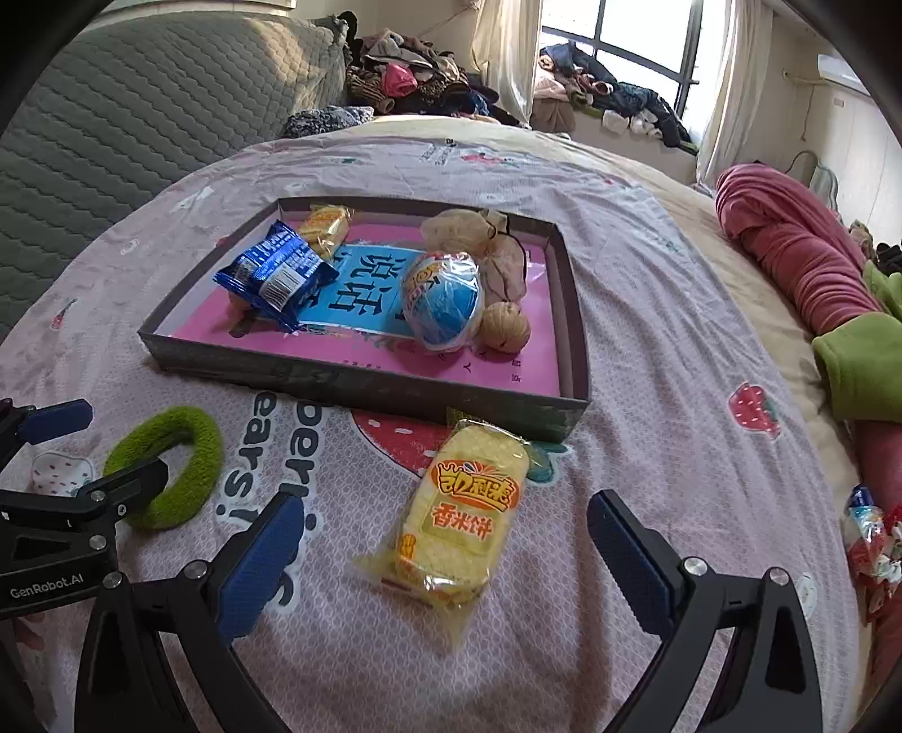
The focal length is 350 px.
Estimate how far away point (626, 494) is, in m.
0.158
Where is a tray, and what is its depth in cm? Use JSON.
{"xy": [361, 378], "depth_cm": 16.9}
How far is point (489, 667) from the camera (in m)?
0.101
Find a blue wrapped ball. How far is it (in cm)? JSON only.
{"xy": [446, 299], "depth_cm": 17.8}
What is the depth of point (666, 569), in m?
0.064
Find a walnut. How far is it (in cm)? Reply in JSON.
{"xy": [508, 327], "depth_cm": 19.9}
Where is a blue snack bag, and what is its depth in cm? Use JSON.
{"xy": [277, 274], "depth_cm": 20.2}
